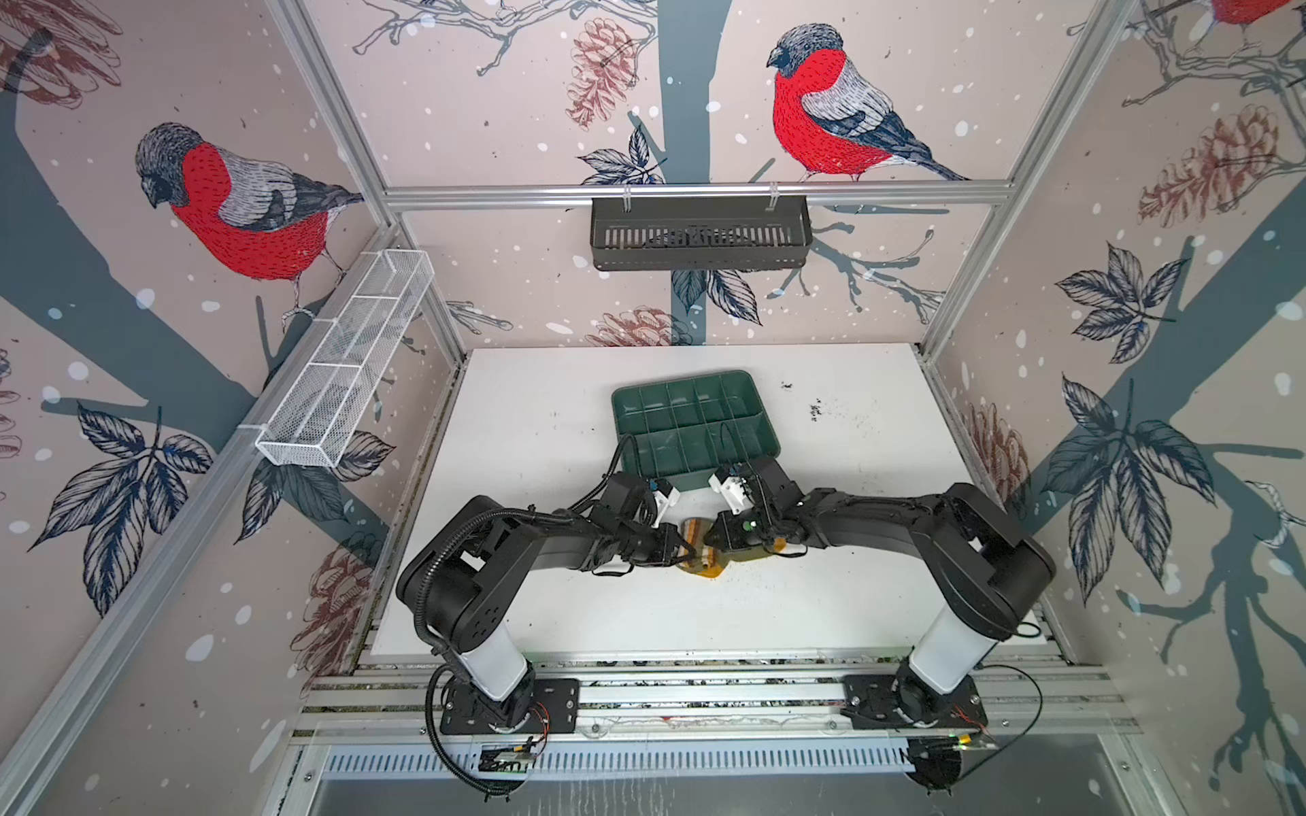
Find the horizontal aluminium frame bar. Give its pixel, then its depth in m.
(923, 193), 0.932 m
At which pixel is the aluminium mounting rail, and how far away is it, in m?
(1032, 695), 0.678 m
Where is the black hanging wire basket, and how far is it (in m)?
(626, 234), 0.952 m
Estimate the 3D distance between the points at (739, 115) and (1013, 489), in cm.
87.9
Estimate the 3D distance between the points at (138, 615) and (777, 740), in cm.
77.8
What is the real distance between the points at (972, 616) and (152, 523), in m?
0.872
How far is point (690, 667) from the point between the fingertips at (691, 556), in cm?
17.3
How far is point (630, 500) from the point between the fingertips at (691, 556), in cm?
19.8
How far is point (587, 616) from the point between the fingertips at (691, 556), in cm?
20.3
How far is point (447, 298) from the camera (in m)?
1.148
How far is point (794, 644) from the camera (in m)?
0.804
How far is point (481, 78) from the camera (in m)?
0.814
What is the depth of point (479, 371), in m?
1.215
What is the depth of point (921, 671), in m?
0.635
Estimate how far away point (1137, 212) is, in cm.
68.8
